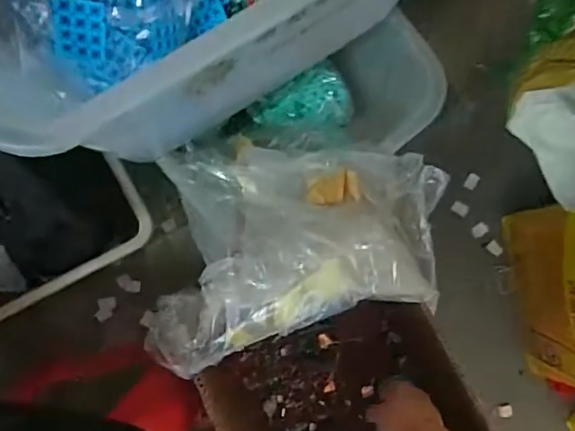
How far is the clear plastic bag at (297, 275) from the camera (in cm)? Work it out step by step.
Endpoints: (157, 304), (437, 304)
Real size ≈ 33.9 cm
Size in the image = 437 - 157 = 280 px
Focal length ≈ 510 px
Depth = focal length × real size / size in the image = 510 × 33.9 / 280 = 61.7 cm
